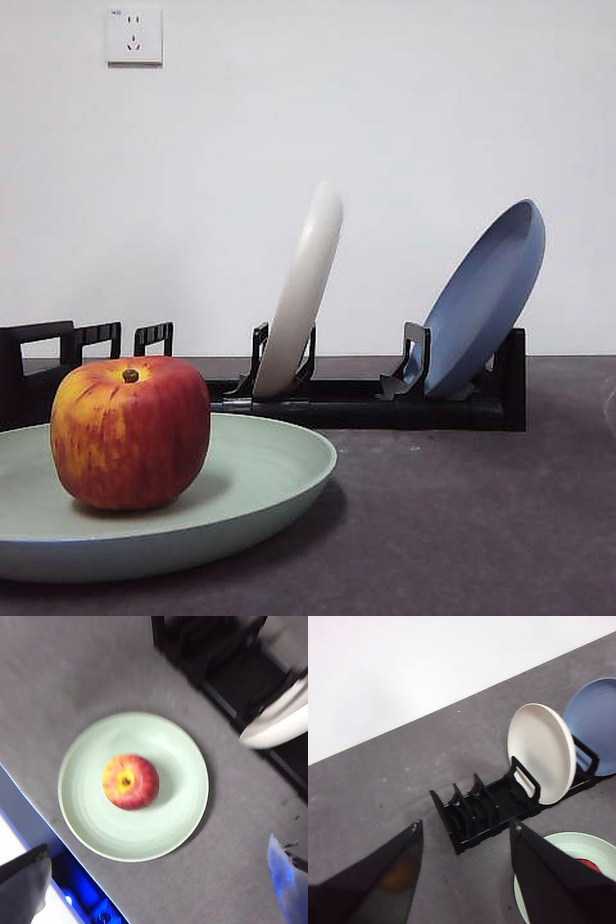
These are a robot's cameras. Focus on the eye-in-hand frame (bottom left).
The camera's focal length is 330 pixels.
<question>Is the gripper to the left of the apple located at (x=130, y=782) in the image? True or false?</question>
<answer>False</answer>
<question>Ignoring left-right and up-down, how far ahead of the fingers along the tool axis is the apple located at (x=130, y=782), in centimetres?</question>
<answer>Approx. 25.2 centimeters</answer>
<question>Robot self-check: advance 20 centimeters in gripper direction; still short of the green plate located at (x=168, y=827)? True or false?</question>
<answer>True</answer>
